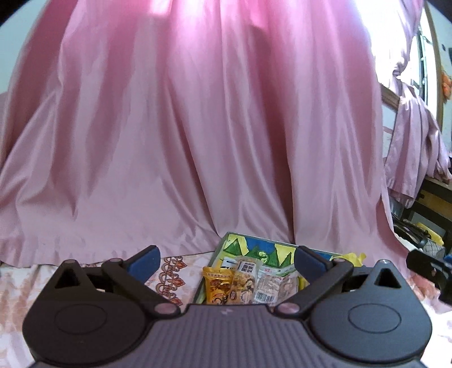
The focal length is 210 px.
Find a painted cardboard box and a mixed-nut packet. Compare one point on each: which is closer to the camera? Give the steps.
Painted cardboard box: pixel (254, 247), depth ≈ 49.2 cm
Mixed-nut packet: pixel (244, 283), depth ≈ 31.6 cm
Comparison: 31.6 < 49.2
Closer: mixed-nut packet
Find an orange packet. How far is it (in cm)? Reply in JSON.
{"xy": [217, 286], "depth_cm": 34.0}
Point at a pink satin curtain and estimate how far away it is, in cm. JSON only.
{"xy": [211, 141], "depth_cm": 46.2}
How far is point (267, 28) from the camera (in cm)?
41.1
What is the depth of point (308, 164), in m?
0.477
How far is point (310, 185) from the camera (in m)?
0.494
